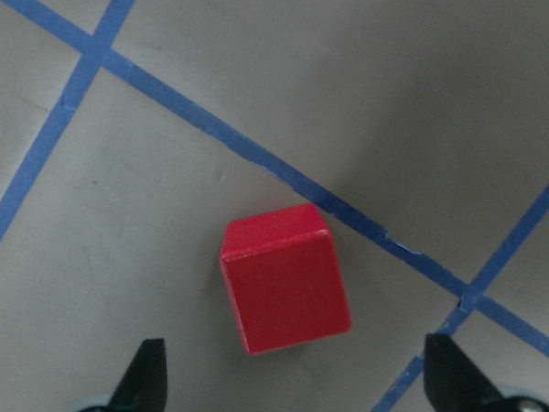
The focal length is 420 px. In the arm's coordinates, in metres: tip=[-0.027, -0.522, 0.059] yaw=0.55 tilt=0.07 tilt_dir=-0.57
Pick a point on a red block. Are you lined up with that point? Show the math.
Red block: pixel (284, 278)
Spot straight below the gripper: (285, 315)
Error right in the image ≈ -0.001 m
Error up in the image ≈ 0.017 m
Image right, in the arm's axes = (cos(yaw), sin(yaw)) = (cos(0.55), sin(0.55)) = (0.853, 0.523)
Image up, in the arm's axes = (-sin(yaw), cos(yaw)) = (-0.523, 0.853)
Move = error right × image right + error up × image up = -0.001 × (0.853, 0.523) + 0.017 × (-0.523, 0.853) = (-0.010, 0.014) m
Goal = tip + move = (-0.027, -0.522) + (-0.010, 0.014) = (-0.037, -0.508) m
Length of the move = √((-0.010)² + 0.014²) = 0.017 m
Lined up (within 0.02 m)? 0.017 < 0.02, so yes
